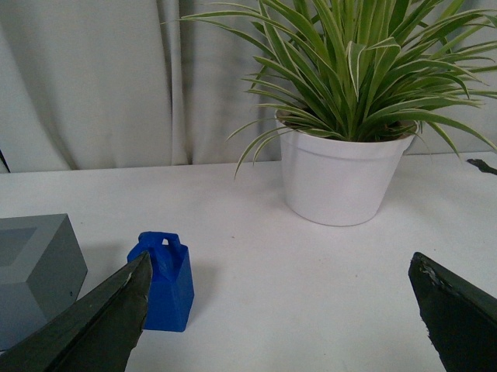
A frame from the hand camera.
By how much, and which way, is the white pot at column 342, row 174 off to the side of the gripper?
Options: left: 0.102 m | right: 0.102 m
right: 0.102 m
The white pot — how far ahead of the fingertips along the approach axis?
Options: 0.028 m | 0.253 m | 0.122 m | 0.059 m
0.253 m
